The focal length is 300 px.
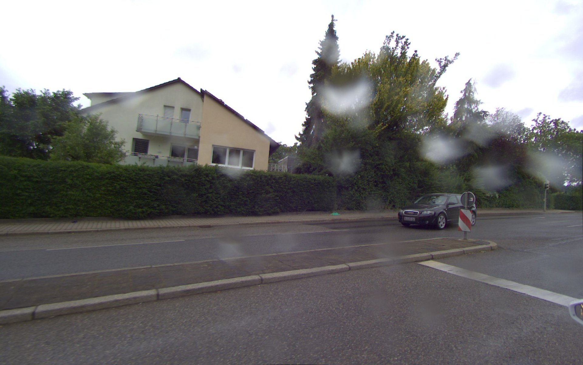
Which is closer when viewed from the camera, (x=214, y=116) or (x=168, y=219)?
(x=168, y=219)

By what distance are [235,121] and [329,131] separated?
775 cm

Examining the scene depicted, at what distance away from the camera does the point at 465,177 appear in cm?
2565

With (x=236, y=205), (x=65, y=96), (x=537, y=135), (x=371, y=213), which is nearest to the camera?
(x=236, y=205)

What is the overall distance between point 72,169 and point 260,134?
538 inches

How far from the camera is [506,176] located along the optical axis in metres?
29.0

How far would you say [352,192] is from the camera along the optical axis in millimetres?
18401

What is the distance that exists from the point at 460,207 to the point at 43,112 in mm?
22143

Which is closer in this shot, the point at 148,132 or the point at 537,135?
the point at 148,132

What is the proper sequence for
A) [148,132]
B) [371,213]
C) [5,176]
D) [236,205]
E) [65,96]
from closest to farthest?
[5,176] → [236,205] → [371,213] → [65,96] → [148,132]

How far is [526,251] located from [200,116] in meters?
20.7

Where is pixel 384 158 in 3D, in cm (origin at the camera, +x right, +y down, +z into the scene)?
(596, -166, 1954)

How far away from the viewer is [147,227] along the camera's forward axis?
10.9 m

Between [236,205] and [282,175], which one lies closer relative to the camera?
[236,205]

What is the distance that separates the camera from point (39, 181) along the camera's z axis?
35.6ft

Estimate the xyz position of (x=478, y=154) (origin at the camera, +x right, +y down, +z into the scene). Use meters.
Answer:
(16.65, -2.65, 26.94)

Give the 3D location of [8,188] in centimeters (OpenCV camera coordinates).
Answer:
(-992, 12, 1038)

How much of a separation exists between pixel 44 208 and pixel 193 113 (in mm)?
14360

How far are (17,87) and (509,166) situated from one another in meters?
39.7

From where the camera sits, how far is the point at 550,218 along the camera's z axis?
16.1 metres

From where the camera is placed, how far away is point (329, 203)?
57.2 ft

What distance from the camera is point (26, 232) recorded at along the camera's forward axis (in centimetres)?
916

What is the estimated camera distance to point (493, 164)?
2704 centimetres
